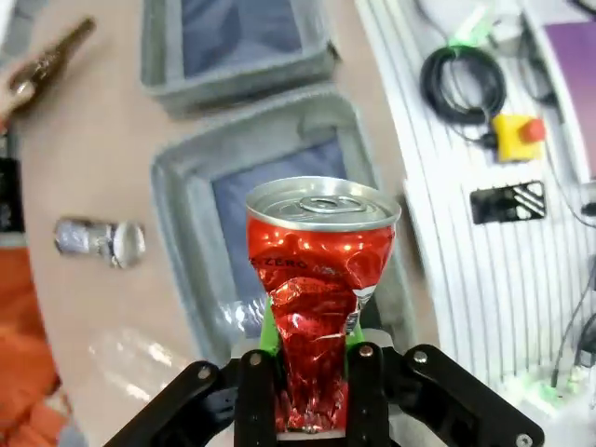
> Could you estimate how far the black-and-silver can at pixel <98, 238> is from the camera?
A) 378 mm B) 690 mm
A
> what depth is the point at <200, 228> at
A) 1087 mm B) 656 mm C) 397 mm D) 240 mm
C
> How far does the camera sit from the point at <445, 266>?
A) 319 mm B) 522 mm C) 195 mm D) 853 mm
B
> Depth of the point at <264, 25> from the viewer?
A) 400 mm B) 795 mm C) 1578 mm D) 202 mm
A
